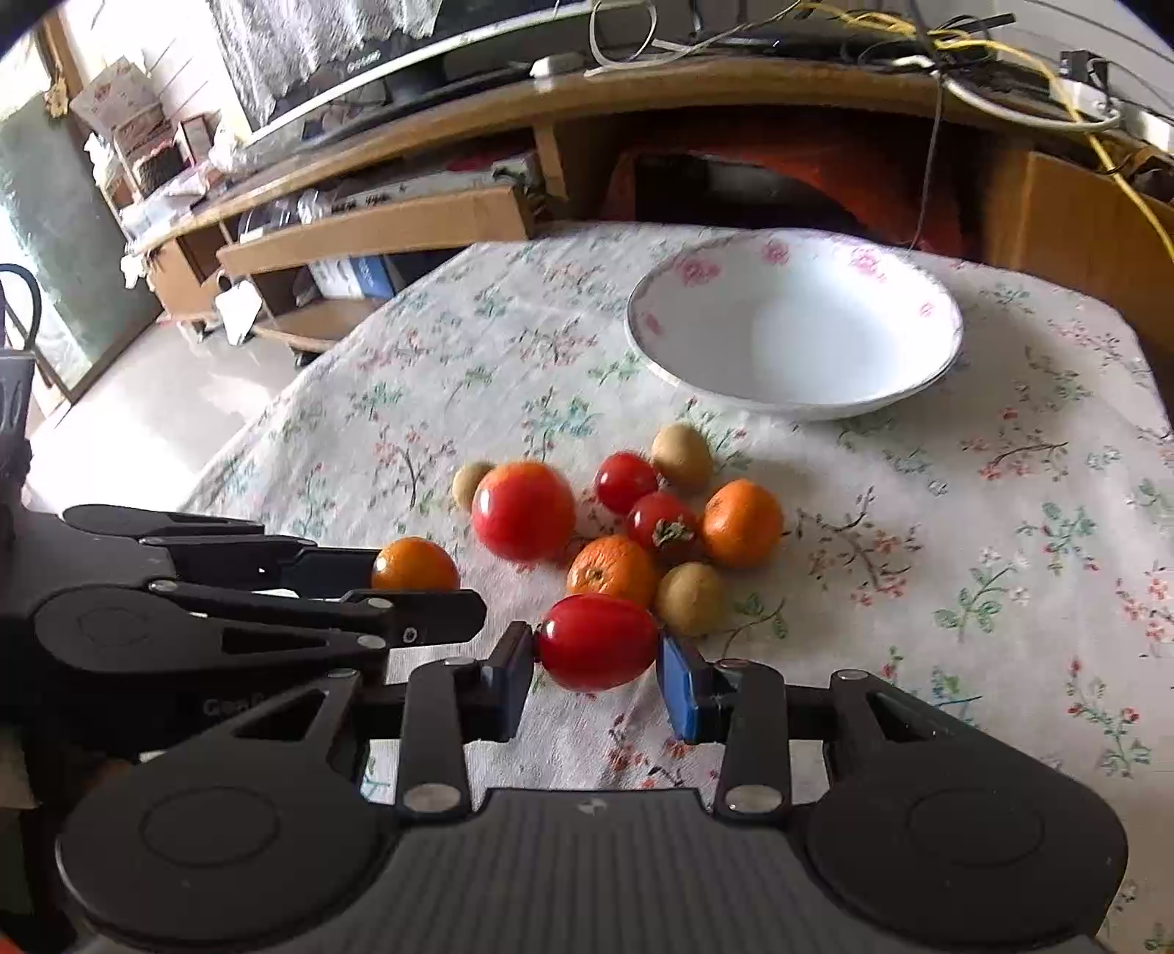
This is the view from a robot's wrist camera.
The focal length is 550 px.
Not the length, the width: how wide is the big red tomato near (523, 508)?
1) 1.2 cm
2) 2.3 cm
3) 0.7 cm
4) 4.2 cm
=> 4
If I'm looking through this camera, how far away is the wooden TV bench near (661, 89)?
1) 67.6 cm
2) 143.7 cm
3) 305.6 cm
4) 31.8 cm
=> 4
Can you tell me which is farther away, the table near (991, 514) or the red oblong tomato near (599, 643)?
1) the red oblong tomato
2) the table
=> 2
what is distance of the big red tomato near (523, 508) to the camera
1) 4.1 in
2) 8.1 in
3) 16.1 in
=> 2
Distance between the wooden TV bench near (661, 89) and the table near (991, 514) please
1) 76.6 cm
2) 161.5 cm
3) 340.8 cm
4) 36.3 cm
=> 4
